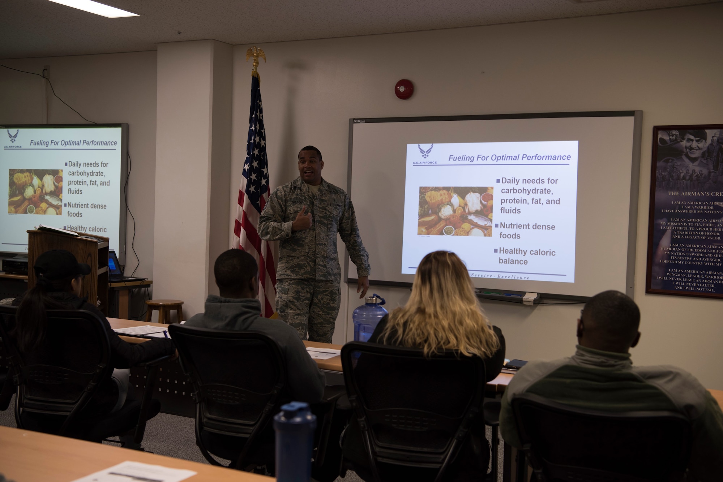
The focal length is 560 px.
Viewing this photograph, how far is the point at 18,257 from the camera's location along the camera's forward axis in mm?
5680

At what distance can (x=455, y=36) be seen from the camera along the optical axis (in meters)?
4.34

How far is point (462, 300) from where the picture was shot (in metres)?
1.83

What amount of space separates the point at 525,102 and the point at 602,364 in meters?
3.11

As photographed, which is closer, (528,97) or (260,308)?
(260,308)

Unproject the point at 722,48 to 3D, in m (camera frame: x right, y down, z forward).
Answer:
(2.39, -1.27, 3.67)

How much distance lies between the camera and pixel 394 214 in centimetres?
451

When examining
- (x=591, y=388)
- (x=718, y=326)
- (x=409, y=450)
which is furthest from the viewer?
(x=718, y=326)

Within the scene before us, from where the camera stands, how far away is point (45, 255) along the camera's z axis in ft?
7.14

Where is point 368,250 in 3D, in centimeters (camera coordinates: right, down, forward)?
(6, 8, 459)

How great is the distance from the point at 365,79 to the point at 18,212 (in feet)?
12.7

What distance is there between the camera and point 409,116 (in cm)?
446

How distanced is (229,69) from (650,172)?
359 cm

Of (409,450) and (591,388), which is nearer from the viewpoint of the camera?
(591,388)

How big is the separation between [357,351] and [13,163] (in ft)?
17.9

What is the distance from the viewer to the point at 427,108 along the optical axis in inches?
175

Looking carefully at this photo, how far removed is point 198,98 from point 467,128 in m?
2.38

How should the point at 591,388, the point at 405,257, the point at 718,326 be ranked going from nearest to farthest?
the point at 591,388 < the point at 718,326 < the point at 405,257

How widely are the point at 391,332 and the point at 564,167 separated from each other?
274 cm

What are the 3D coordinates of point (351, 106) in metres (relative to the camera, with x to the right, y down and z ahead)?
(-0.08, -1.12, 4.65)

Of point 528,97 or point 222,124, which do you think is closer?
point 528,97

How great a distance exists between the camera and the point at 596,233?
3.93 metres

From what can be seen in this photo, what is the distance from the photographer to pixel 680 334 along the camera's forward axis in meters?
3.80
